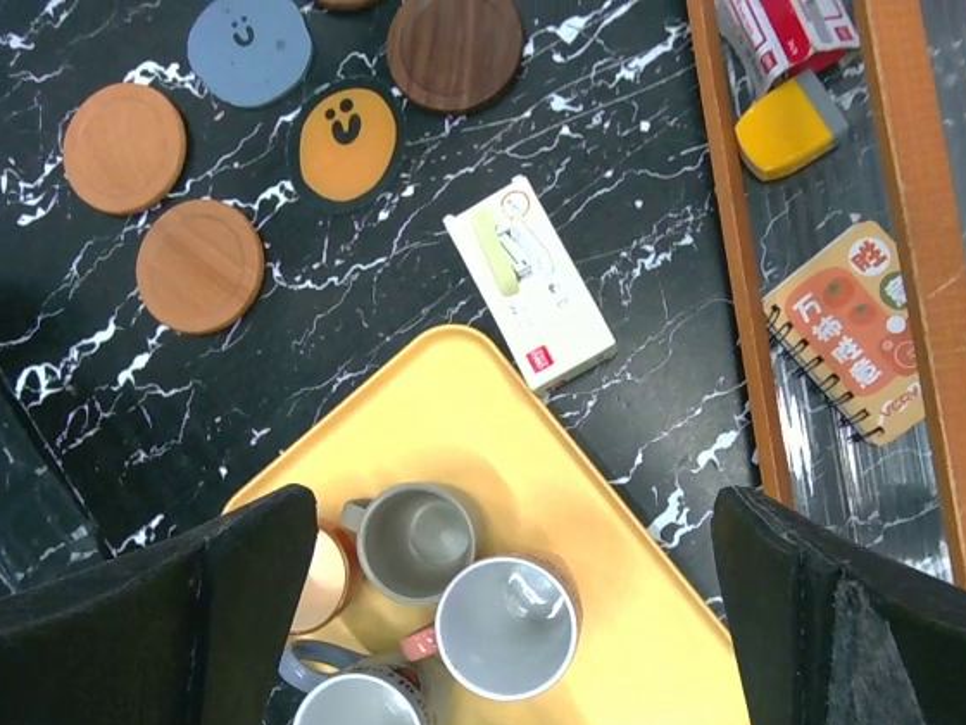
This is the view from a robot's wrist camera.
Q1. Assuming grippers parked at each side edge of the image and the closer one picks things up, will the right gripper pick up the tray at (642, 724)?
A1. yes

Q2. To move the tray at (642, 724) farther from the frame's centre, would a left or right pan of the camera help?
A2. left

